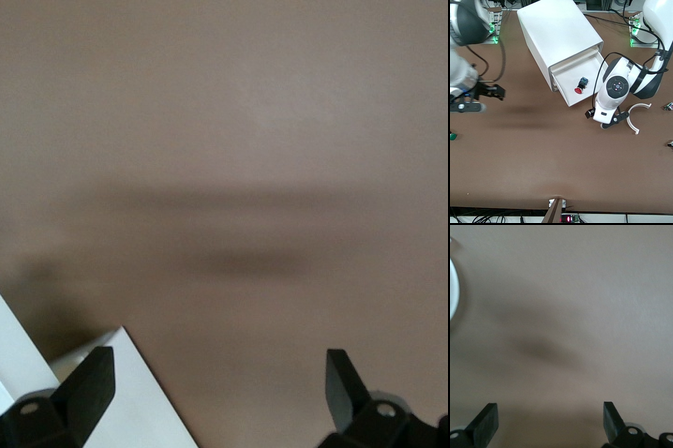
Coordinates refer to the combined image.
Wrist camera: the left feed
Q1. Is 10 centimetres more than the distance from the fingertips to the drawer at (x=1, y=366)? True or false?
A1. false

